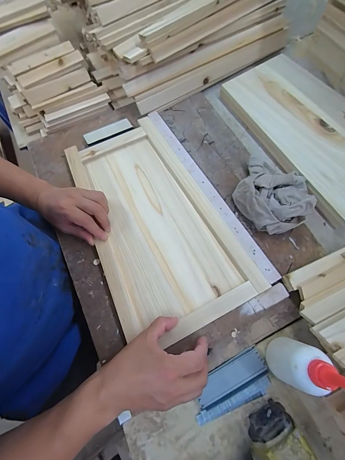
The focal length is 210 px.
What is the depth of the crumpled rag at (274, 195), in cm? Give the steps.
Edge pixels: (239, 181), (308, 215)
Physical span ≈ 14.8 cm
Span in the image = √((308 - 239)² + (215 - 181)²) = 77 px
Distance = focal length × physical span / span in the image = 210 × 14.8 / 77 = 40.4 cm
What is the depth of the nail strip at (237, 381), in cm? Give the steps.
Edge pixels: (196, 416), (267, 375)
Physical span ≈ 12.8 cm
Span in the image = √((267 - 196)² + (416 - 375)²) = 82 px
Distance = focal length × physical span / span in the image = 210 × 12.8 / 82 = 32.8 cm
